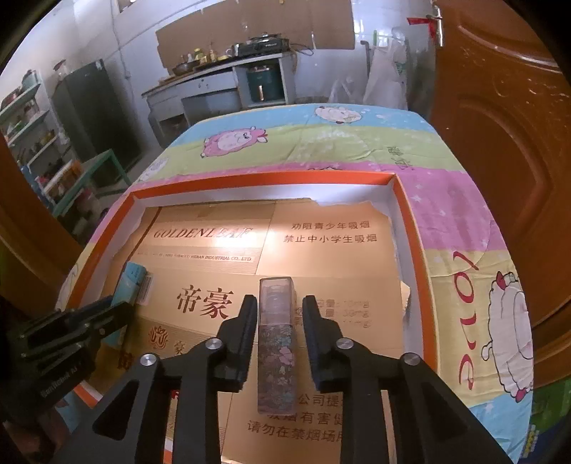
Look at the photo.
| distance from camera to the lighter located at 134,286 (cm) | 16.0 |
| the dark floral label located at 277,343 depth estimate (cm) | 11.0 |
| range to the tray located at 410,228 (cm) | 13.6 |
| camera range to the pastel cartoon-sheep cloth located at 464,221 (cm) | 16.4 |
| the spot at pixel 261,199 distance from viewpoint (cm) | 21.2 |
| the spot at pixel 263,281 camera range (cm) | 13.4 |
